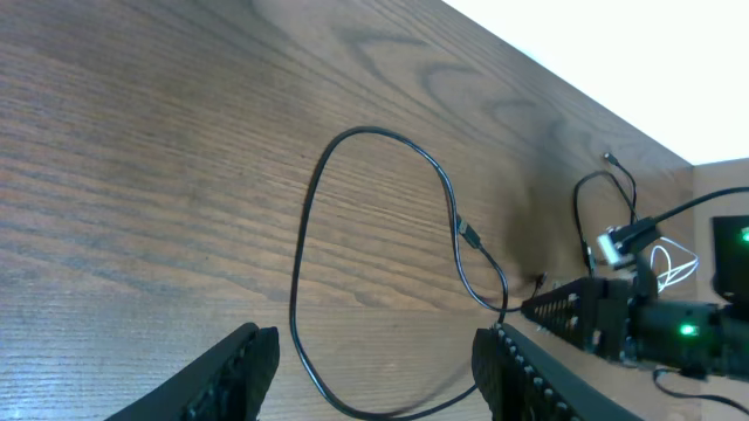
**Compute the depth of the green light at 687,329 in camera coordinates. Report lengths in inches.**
11.5

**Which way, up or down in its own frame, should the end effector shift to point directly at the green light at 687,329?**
down

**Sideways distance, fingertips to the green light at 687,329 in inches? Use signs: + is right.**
+9.5

